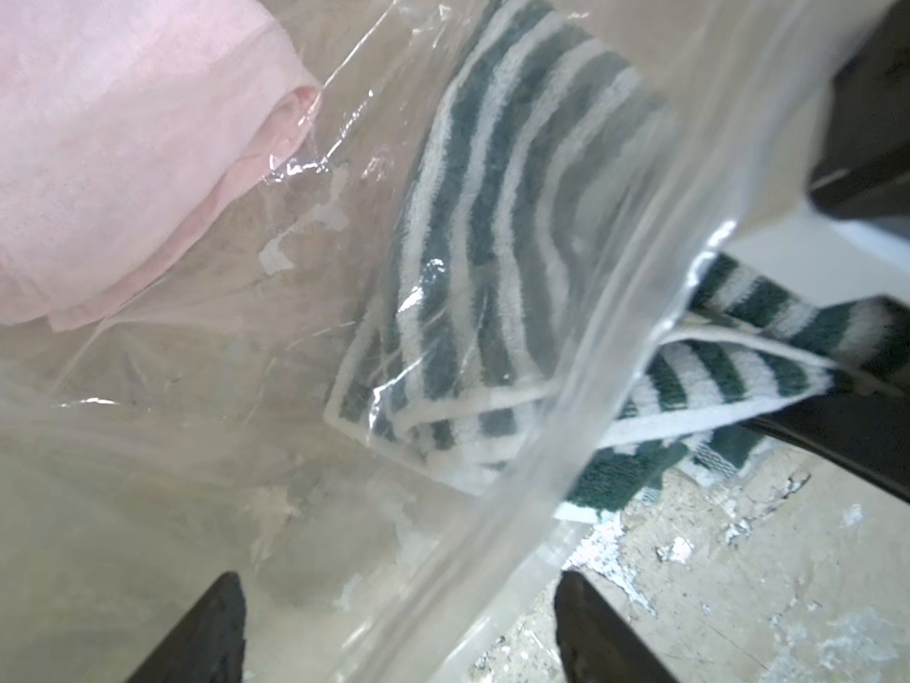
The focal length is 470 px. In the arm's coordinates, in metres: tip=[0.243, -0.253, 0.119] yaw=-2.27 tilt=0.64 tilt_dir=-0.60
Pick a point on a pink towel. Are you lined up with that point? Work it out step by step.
Pink towel: pixel (75, 89)
Going straight down, the gripper lands at: (426, 505)
Gap right in the picture: about -0.156 m
Gap up in the picture: about 0.175 m
Picture right, in the arm's axes = (cos(yaw), sin(yaw)) = (cos(-2.27), sin(-2.27)) = (-0.644, -0.765)
Picture up, in the arm's axes = (-sin(yaw), cos(yaw)) = (0.765, -0.644)
Move = gap right * picture right + gap up * picture up = -0.156 * (-0.644, -0.765) + 0.175 * (0.765, -0.644) = (0.234, 0.007) m
Goal = tip + move = (0.243, -0.253) + (0.234, 0.007) = (0.477, -0.246) m
Length of the move = sqrt(0.234^2 + 0.007^2) = 0.234 m
Lined up (within 0.02 m)? 0.234 >= 0.02, so no
